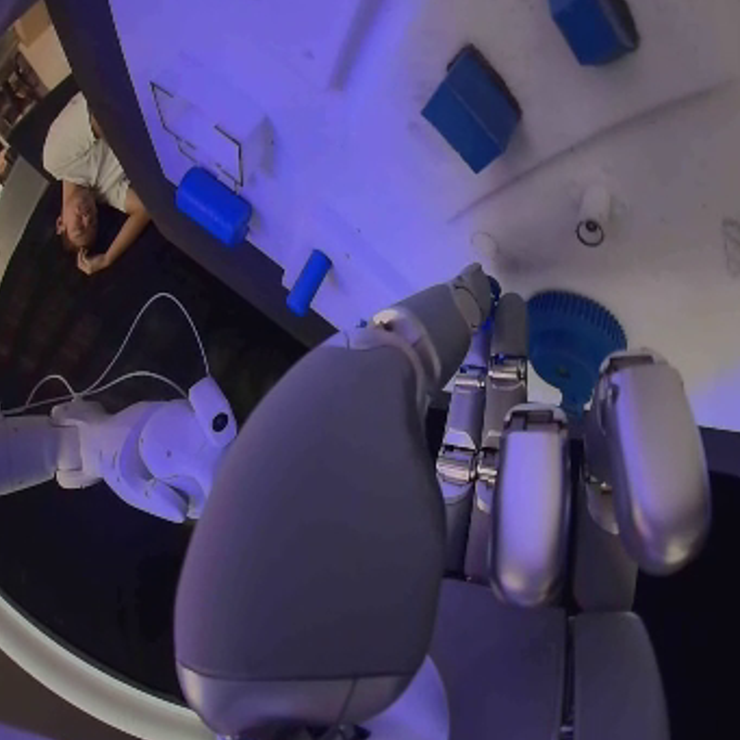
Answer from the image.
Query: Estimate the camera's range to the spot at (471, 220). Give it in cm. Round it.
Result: About 12 centimeters.
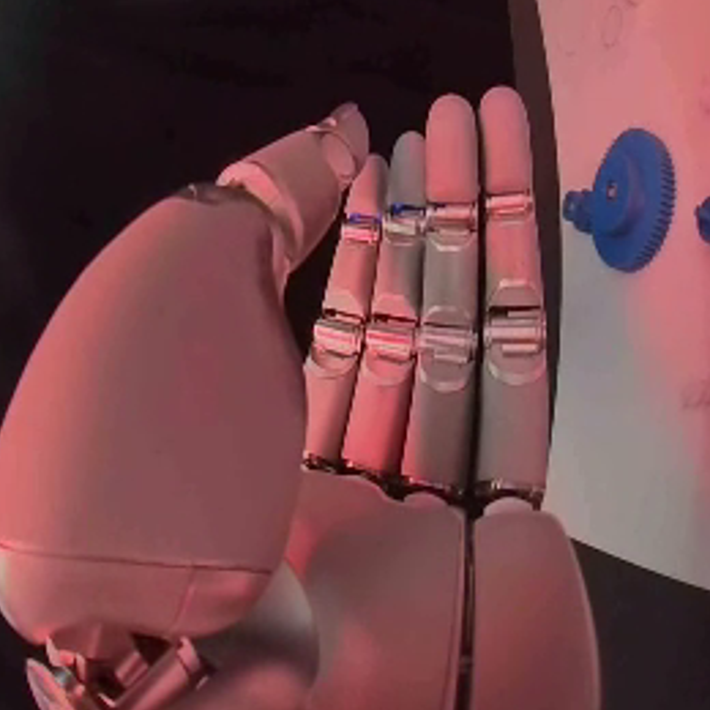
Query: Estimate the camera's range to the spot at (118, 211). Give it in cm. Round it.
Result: About 62 centimeters.
